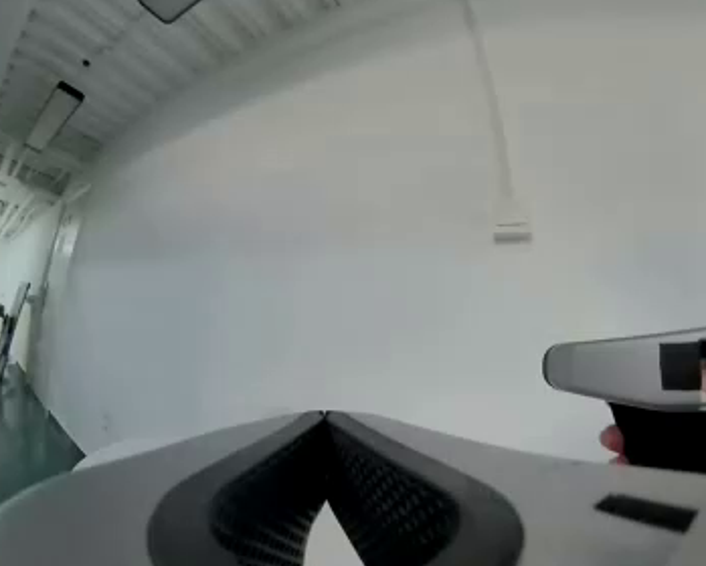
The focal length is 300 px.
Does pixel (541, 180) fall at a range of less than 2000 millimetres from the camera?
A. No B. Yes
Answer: B
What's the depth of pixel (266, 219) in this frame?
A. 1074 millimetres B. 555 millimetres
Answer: A
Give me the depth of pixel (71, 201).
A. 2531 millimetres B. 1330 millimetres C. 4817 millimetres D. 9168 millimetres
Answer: A
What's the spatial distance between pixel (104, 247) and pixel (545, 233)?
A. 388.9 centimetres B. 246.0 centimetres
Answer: B
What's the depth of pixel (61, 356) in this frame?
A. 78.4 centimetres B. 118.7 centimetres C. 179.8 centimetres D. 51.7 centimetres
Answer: C
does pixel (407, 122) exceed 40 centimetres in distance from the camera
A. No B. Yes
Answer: B
